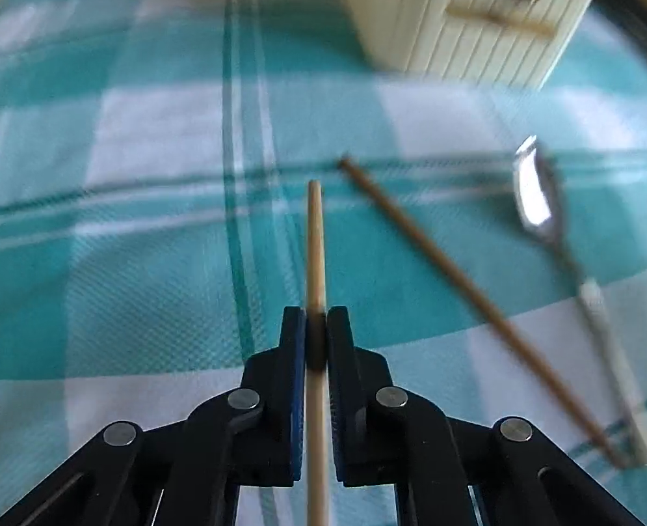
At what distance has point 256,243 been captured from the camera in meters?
0.182

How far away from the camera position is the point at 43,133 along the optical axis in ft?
0.632

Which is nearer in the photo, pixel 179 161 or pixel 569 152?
pixel 179 161

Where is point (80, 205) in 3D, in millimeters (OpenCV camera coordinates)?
(-124, -26, 176)

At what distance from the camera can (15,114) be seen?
196mm

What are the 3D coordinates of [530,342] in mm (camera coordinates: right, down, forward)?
(101, 41, 177)

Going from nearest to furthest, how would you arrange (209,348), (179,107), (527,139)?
(209,348) < (179,107) < (527,139)

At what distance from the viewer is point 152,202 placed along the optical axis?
183mm

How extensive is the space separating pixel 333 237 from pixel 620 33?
1.890ft

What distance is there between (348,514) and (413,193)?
0.517ft

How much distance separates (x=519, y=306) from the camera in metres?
0.185

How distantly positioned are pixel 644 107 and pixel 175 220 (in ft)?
1.516

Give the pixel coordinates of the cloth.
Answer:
(55, 190)

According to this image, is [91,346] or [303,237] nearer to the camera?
[91,346]

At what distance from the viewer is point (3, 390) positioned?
0.131m

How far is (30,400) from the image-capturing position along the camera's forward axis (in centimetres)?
13.2

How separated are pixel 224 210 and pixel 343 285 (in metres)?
0.066

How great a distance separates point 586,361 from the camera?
6.88 inches
